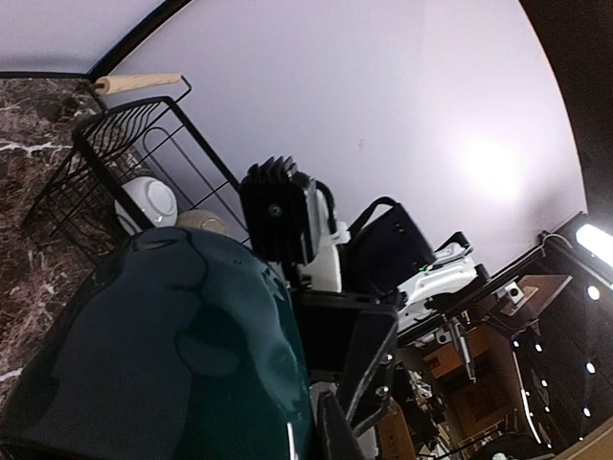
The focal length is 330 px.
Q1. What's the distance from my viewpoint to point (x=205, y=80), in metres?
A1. Approximately 0.645 metres.

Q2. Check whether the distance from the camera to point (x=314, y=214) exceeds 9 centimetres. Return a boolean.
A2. True

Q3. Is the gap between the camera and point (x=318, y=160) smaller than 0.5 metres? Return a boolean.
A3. False

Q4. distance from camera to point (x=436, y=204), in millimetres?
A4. Approximately 729 millimetres.

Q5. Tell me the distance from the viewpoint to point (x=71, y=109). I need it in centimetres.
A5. Approximately 46.7 centimetres.

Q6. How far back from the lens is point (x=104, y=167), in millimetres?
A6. Approximately 258 millimetres.

